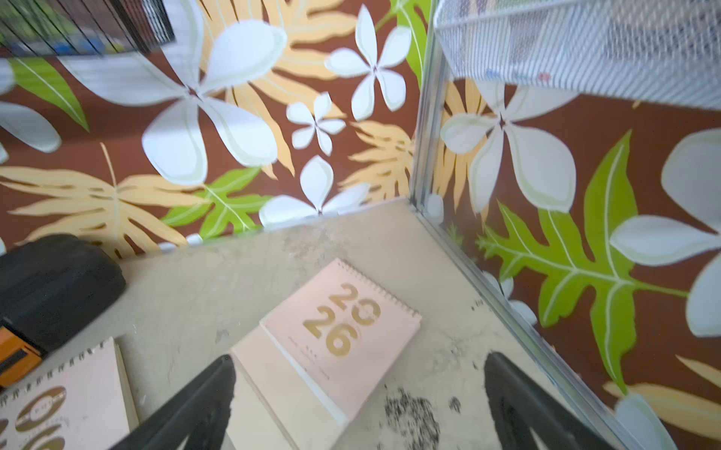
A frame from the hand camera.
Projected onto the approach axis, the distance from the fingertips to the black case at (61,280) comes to 17.2 centimeters.
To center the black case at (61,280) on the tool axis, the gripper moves 35.2 centimeters to the left and 9.9 centimeters down.
